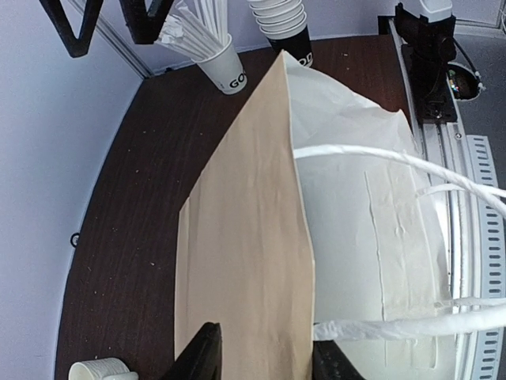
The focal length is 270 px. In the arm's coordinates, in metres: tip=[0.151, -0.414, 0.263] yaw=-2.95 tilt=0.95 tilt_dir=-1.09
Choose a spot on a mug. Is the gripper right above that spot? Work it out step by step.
Mug: at (109, 368)
Where the gripper would land: (334, 324)
Gap right in the image ≈ -0.351 m
Gap up in the image ≈ -0.102 m
Image right, in the arm's axes = (cos(yaw), sin(yaw)) = (cos(-2.95), sin(-2.95)) = (-0.982, -0.190)
Image up, in the arm's axes = (-sin(yaw), cos(yaw)) = (0.190, -0.982)
Move = gap right * image right + gap up * image up = -0.351 * (-0.982, -0.190) + (-0.102) * (0.190, -0.982) = (0.325, 0.167) m
Target = tip + move = (0.151, -0.414) + (0.325, 0.167) = (0.476, -0.247) m
Length of the move = sqrt(0.325^2 + 0.167^2) = 0.365 m
Lined up (within 0.02 m)? 0.365 >= 0.02, so no
